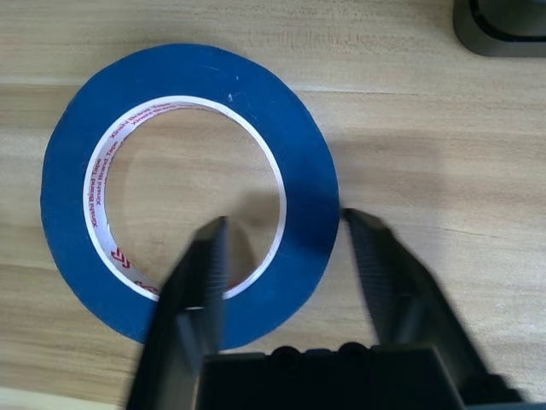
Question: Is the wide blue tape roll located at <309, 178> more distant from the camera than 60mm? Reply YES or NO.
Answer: YES.

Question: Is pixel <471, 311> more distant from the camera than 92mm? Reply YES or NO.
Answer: YES.

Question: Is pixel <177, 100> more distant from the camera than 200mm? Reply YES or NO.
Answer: NO.

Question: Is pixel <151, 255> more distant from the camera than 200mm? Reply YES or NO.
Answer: NO.

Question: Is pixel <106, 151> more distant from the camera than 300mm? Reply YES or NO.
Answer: NO.

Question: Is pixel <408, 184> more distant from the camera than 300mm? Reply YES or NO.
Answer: NO.

